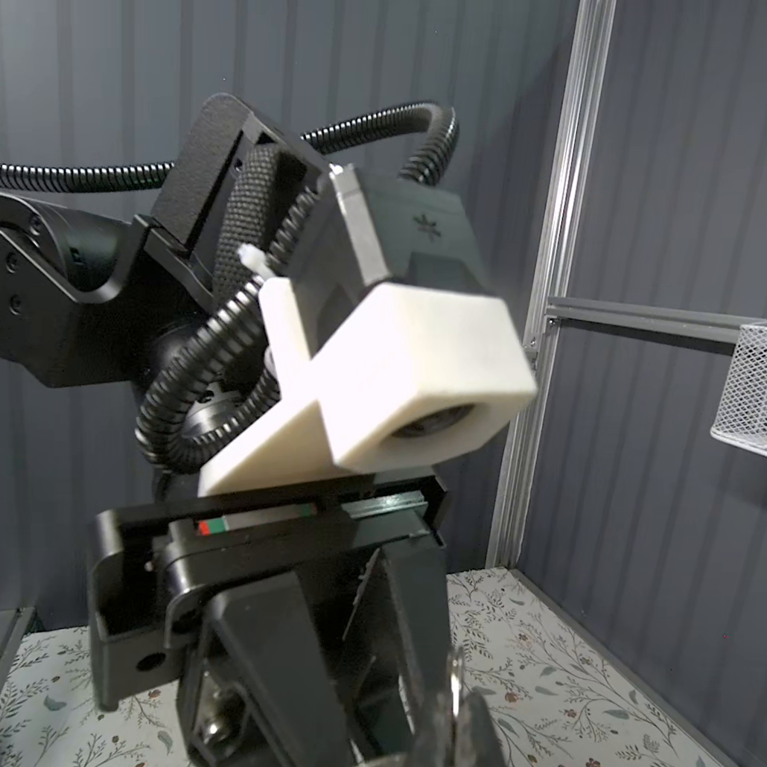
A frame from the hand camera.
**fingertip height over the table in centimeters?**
I'd estimate 35.9 centimeters.

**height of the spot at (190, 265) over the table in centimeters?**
It's 43.0 centimeters up.

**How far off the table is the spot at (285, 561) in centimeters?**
It's 36.5 centimeters up.

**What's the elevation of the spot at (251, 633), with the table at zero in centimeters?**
Its height is 35.7 centimeters.

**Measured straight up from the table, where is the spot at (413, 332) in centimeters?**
It's 42.5 centimeters up.

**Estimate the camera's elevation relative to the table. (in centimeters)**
It's 42.9 centimeters up.

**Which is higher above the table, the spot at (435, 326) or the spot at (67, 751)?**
The spot at (435, 326) is higher.

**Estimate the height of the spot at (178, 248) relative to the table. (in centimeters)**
It's 43.5 centimeters up.

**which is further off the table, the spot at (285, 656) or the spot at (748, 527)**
It's the spot at (285, 656).

